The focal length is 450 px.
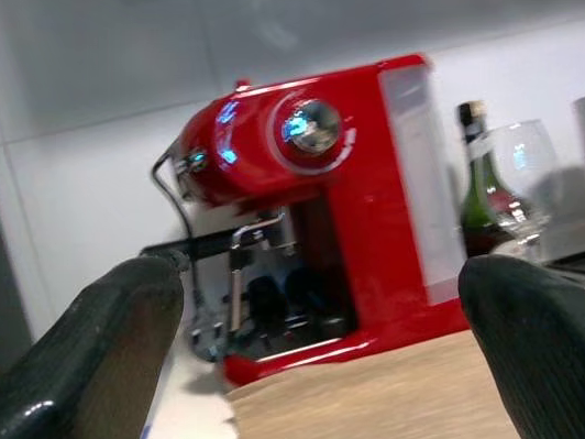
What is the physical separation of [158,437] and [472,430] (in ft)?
0.859

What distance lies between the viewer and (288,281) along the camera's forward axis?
577mm

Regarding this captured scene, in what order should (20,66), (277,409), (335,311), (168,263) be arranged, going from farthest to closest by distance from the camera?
(20,66) → (335,311) → (277,409) → (168,263)

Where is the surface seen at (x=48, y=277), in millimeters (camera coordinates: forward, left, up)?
(576, 316, -76)

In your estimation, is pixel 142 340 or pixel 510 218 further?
pixel 510 218

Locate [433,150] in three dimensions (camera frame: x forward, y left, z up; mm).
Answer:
(431, -136, 66)

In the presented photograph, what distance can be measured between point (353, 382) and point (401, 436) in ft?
0.272

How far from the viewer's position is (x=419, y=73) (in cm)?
42.2

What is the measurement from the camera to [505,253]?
518 millimetres

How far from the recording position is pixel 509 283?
80 mm

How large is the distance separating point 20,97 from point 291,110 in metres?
0.393

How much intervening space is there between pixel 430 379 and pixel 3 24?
2.099 feet

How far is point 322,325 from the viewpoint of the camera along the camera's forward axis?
17.07 inches

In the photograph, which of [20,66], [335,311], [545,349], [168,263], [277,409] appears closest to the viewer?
[545,349]

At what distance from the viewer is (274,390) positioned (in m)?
0.386

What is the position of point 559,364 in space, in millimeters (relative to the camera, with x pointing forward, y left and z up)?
(66, -39, -21)

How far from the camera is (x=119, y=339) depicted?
2.60 inches

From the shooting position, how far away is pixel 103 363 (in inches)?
2.44

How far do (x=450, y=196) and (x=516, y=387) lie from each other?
1.276ft

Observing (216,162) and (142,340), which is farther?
(216,162)

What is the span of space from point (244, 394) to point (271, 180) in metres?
0.187

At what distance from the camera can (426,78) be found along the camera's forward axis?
1.400 feet

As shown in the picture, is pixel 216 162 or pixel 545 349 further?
pixel 216 162
